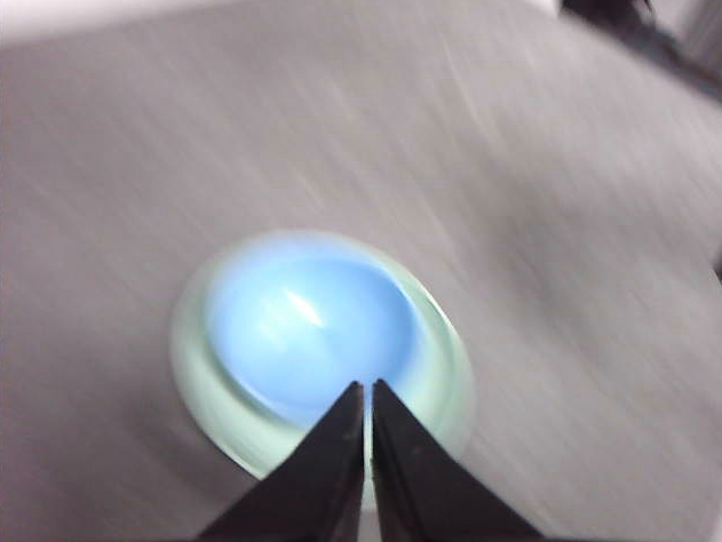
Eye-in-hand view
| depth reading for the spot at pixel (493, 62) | 76.8 cm |
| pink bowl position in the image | pink bowl not visible |
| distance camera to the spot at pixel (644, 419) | 41.2 cm |
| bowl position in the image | (309, 340) |
